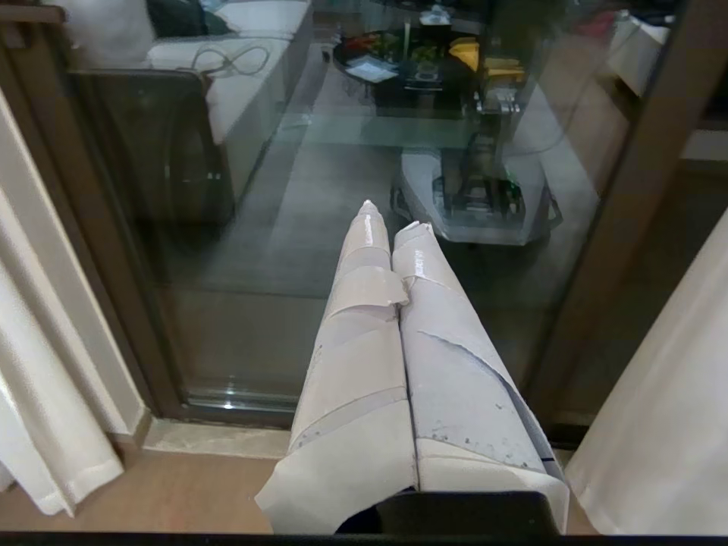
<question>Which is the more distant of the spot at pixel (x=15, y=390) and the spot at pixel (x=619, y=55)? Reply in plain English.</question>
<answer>The spot at pixel (x=15, y=390) is more distant.</answer>
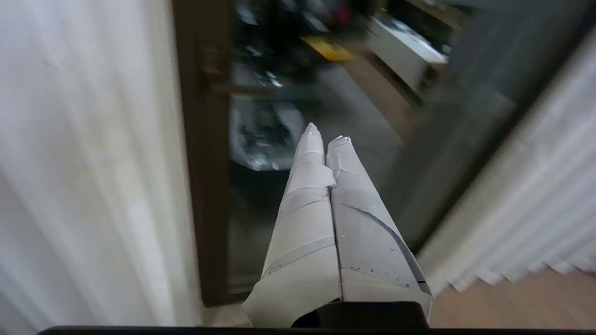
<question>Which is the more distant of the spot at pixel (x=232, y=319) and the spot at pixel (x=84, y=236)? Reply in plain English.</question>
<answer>The spot at pixel (x=232, y=319) is more distant.</answer>
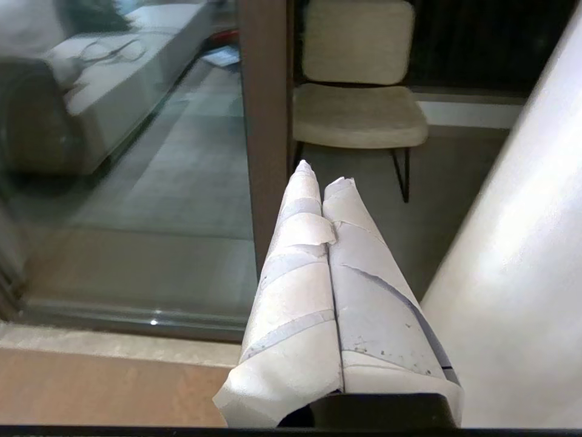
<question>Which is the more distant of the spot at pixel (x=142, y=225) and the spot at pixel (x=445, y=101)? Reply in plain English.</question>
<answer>The spot at pixel (x=445, y=101) is more distant.</answer>
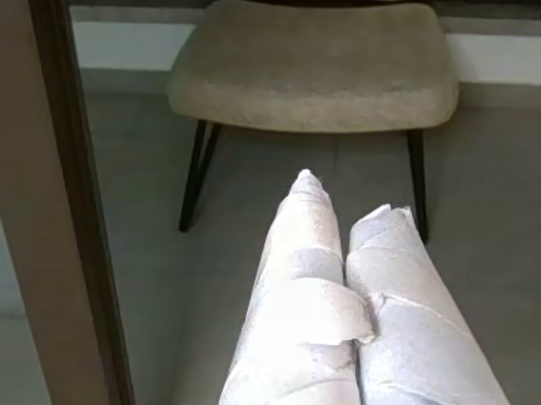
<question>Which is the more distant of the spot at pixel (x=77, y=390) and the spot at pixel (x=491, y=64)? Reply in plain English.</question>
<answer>The spot at pixel (x=491, y=64) is more distant.</answer>
